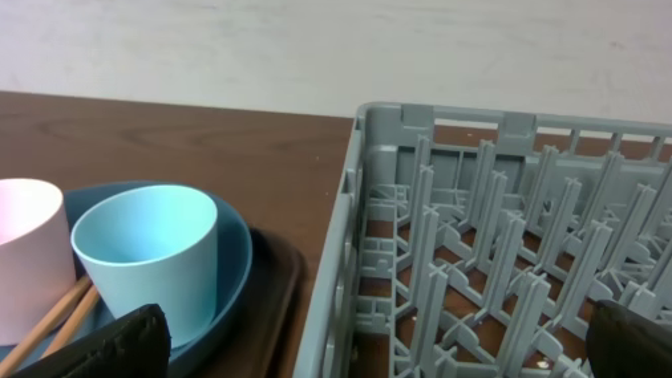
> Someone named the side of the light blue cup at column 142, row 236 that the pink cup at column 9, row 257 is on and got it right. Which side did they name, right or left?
left
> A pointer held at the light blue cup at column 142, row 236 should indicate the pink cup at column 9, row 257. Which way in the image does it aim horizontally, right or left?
left
